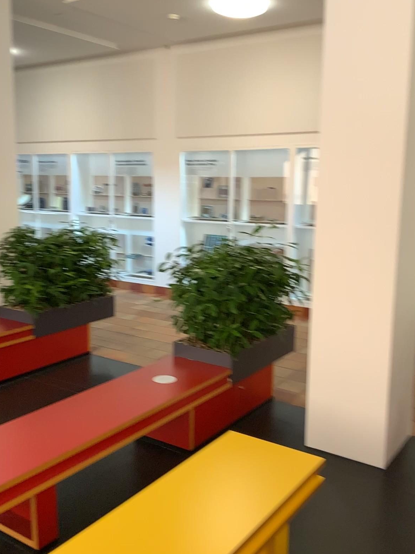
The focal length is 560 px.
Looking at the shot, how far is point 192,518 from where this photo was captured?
2100 millimetres

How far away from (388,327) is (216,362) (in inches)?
47.7

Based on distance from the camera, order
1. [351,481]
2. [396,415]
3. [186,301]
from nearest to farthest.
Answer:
[351,481]
[396,415]
[186,301]

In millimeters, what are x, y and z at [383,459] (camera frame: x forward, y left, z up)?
(3420, -1060, -1104)

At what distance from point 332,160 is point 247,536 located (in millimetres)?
2137

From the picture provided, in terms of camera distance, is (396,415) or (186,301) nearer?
(396,415)

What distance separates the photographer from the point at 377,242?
3249 mm

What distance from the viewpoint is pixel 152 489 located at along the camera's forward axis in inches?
89.5

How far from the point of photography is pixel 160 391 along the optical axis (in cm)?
339

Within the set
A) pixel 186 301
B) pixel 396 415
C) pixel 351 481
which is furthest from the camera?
pixel 186 301

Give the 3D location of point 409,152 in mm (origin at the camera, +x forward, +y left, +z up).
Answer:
(3165, -1140, 701)

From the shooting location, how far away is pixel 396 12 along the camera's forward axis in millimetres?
3010

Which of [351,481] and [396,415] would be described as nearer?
[351,481]

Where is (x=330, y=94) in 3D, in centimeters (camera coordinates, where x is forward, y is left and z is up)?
(326, -71, 106)

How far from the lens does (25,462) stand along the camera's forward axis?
2.49 meters

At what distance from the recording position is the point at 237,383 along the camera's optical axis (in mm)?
3917

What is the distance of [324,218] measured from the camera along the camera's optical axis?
338 centimetres

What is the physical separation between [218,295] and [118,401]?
99 centimetres

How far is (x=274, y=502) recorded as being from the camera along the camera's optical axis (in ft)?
7.26

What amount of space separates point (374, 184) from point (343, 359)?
1.07 meters

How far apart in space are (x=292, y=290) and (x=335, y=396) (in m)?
1.09

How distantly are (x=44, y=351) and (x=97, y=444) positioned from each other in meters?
2.36
